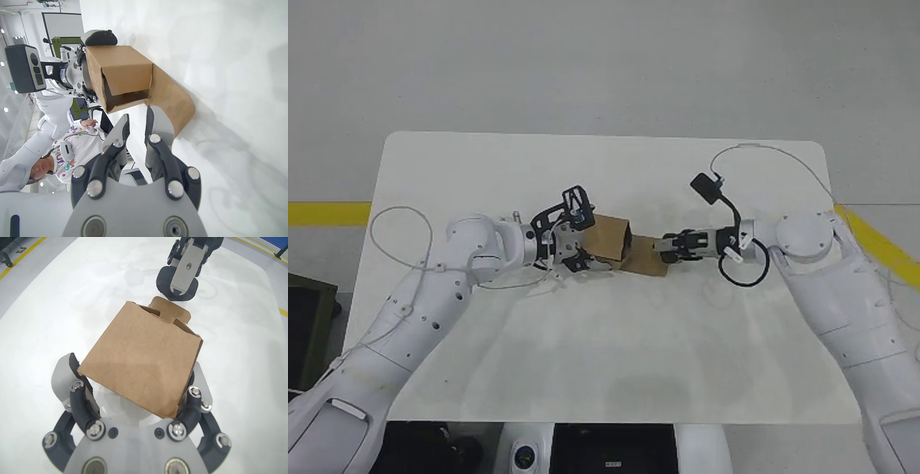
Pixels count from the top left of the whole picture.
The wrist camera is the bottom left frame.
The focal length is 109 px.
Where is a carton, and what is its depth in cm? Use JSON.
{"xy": [145, 344], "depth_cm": 9.3}
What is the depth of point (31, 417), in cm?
13.0
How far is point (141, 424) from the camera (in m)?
0.14
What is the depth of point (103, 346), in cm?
8.9
